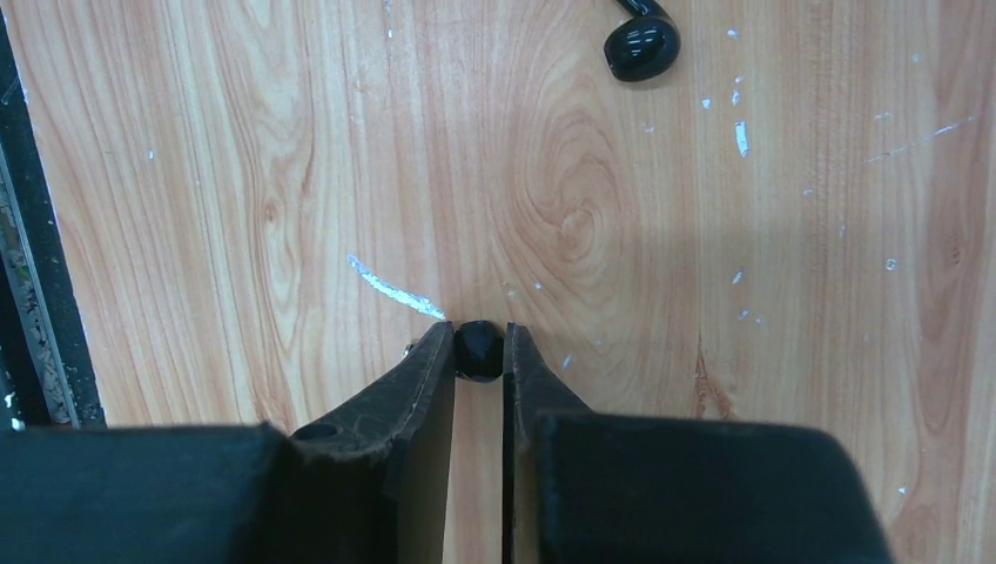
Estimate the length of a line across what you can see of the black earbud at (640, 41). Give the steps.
Actual size ≈ 1.8 cm
Edges: (606, 41), (679, 41)
Size in pixels = 679 − 606 = 73 px
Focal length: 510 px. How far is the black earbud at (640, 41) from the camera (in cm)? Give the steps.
Depth = focal length × actual size ÷ size in pixels = 510 × 1.8 ÷ 73 = 12.6 cm
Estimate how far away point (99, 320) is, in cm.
16.7
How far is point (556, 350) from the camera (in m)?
0.152
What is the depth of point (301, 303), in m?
0.158
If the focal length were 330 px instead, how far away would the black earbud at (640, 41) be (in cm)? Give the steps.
Depth = focal length × actual size ÷ size in pixels = 330 × 1.8 ÷ 73 = 8.1 cm
